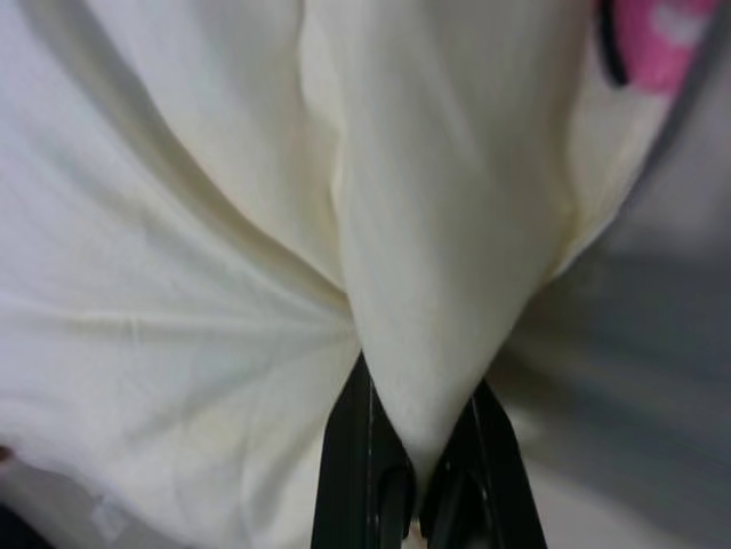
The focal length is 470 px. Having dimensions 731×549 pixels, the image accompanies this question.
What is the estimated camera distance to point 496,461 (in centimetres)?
6.8

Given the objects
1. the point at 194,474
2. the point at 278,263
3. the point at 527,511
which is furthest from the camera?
the point at 194,474

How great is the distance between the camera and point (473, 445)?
0.069 meters

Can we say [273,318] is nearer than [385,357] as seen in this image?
No

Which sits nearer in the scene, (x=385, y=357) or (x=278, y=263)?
(x=385, y=357)

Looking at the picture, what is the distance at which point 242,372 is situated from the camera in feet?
0.364

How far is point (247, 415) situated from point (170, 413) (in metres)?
0.021

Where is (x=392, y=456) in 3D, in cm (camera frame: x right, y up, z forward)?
(0.2, -2.6, 6.8)

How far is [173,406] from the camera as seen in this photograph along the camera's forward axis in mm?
117

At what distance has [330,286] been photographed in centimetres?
9.2

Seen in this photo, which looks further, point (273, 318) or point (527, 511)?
point (273, 318)

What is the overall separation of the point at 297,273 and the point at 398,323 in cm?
3.1

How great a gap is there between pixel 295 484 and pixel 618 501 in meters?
0.068

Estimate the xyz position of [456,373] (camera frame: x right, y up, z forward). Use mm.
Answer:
(12, -15, 71)

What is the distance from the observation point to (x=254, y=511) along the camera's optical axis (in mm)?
117

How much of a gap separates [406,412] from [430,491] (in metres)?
0.013

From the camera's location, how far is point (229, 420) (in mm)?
114

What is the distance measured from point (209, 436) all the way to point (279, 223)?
2.48 inches

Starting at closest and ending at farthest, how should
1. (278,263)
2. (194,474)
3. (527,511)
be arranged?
(527,511)
(278,263)
(194,474)

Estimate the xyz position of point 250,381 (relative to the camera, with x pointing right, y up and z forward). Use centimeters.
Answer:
(-3.0, -2.5, 11.1)

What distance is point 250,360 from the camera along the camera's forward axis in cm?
10.9

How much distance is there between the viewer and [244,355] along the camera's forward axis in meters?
0.109
